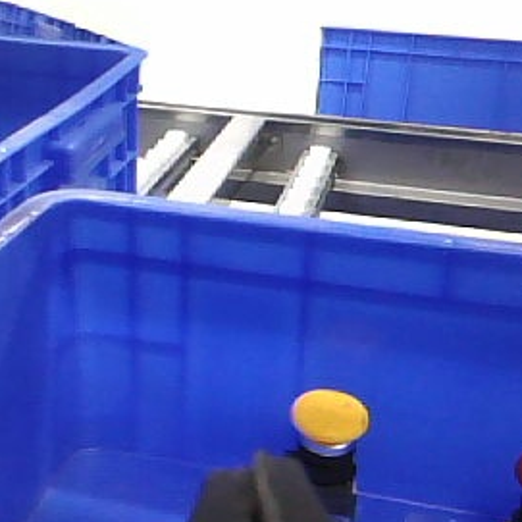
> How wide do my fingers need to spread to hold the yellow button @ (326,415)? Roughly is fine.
4 centimeters.
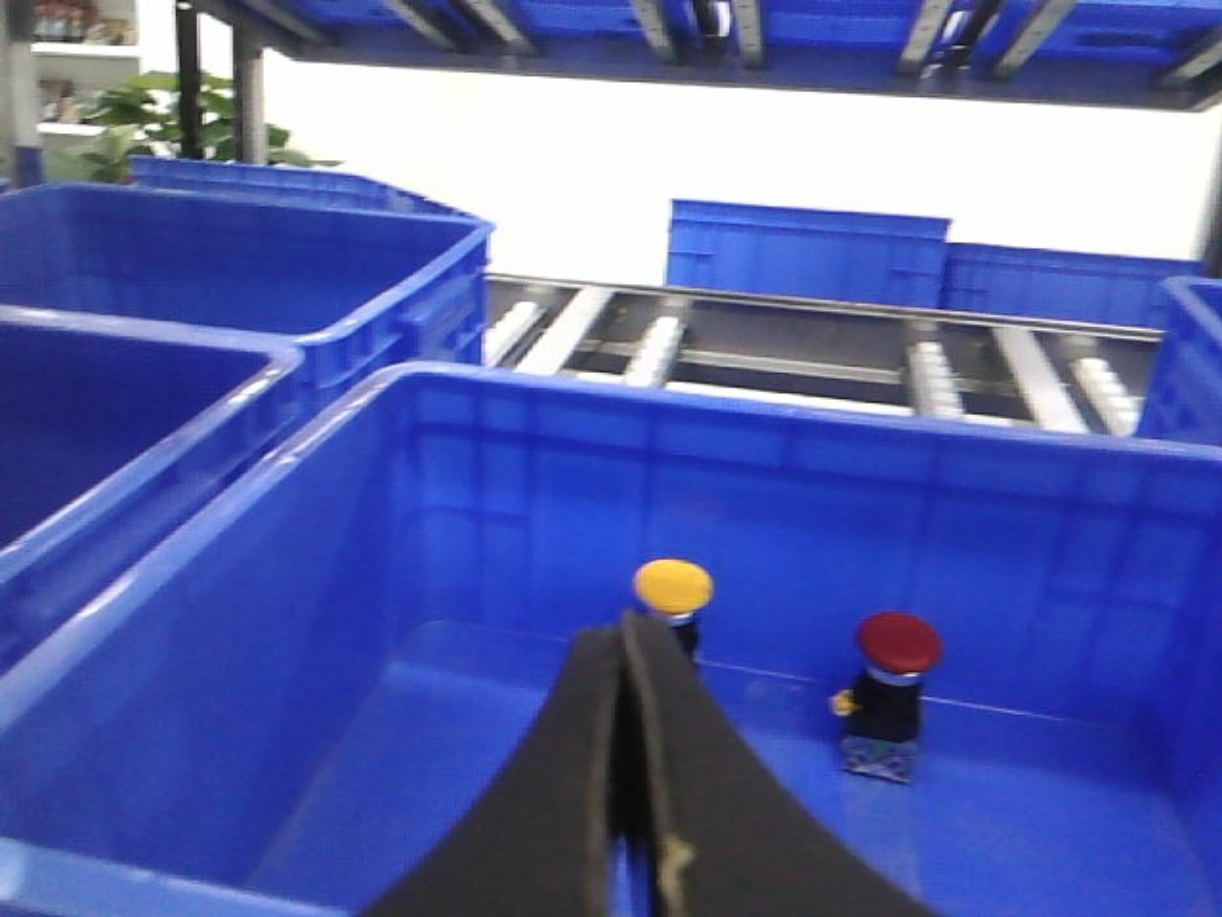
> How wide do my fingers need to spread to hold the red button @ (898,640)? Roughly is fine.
4 centimeters.
